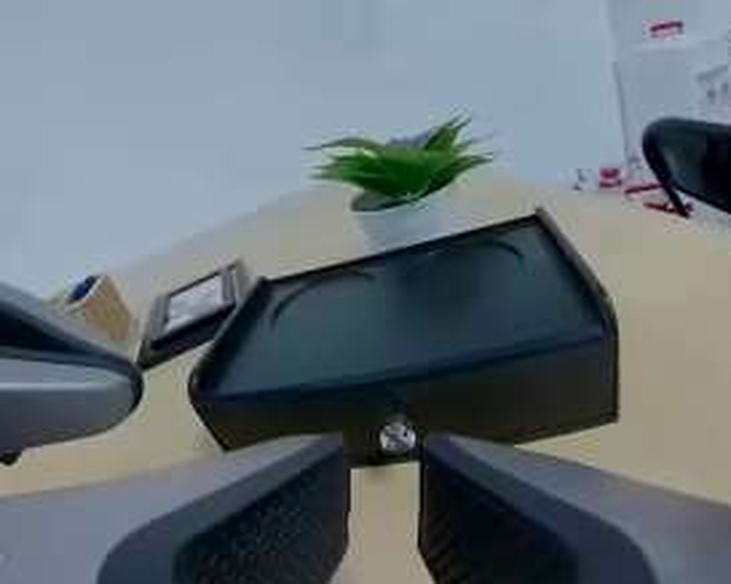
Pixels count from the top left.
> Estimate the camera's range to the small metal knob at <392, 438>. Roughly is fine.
Around 22 cm.
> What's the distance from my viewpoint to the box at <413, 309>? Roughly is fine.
Around 25 cm.
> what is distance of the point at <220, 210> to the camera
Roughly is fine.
Around 95 cm.
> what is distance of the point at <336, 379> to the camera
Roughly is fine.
Around 22 cm.
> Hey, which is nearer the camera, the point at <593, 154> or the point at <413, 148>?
The point at <413, 148>.
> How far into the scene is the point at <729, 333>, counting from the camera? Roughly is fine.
Around 21 cm.
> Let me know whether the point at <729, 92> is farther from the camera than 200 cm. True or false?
False.
